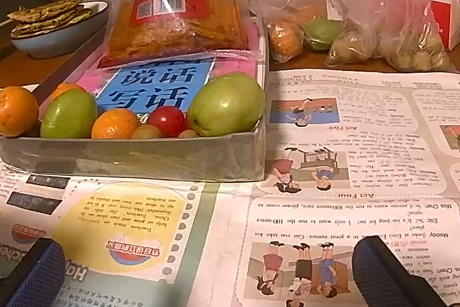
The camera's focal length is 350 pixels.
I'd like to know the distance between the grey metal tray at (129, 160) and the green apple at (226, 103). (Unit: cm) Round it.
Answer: 8 cm
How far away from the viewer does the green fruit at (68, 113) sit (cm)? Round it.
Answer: 25 cm
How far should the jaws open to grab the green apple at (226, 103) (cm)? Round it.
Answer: 5 cm
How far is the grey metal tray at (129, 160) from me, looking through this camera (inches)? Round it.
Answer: 9 in
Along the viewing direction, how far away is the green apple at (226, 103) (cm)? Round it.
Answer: 21 cm
